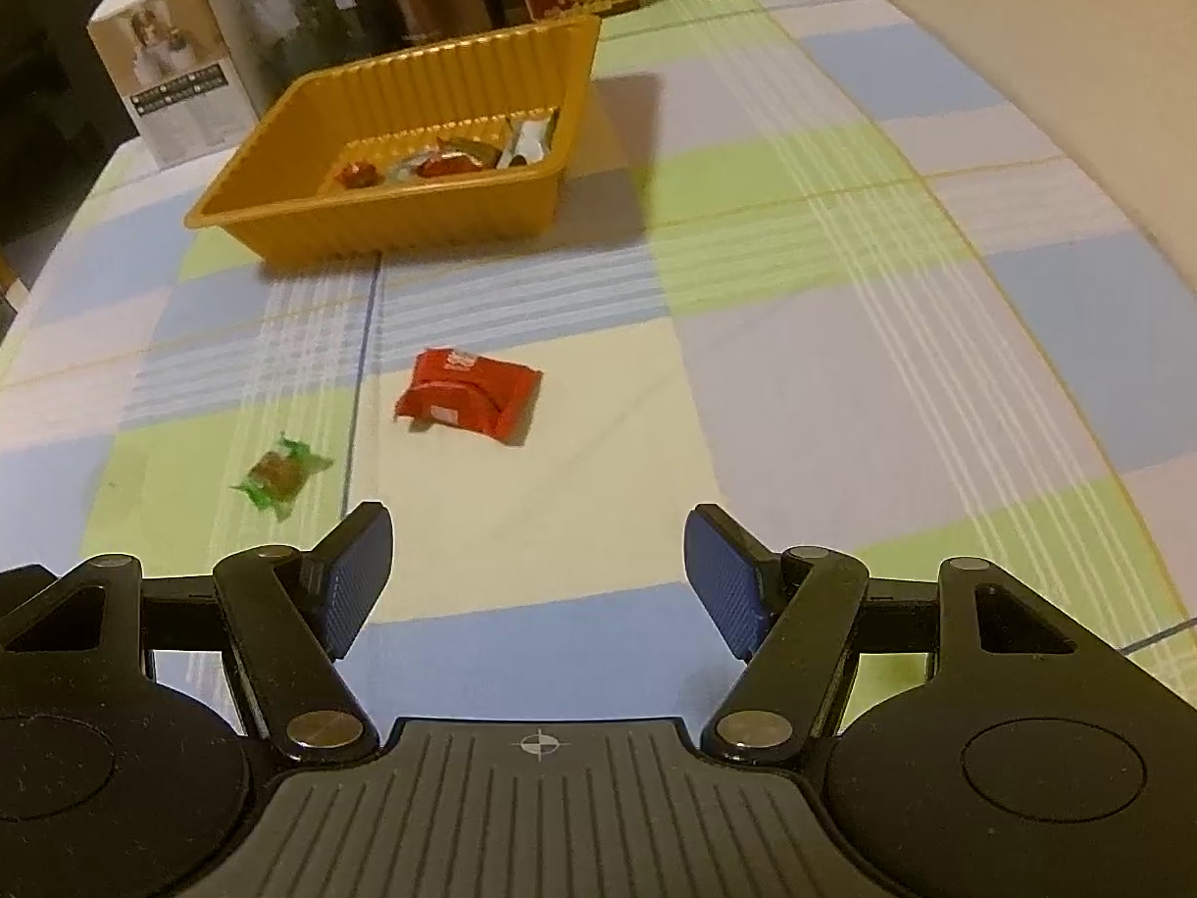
In standard pixel coordinates, does the red snack packet @ (468, 392) have a larger x-coordinate than the green-wrapped candy @ (281, 473)?
yes

After a horizontal flip of the image, would the green-wrapped candy @ (281, 473) sit on the right side of the red snack packet @ (468, 392)?
yes

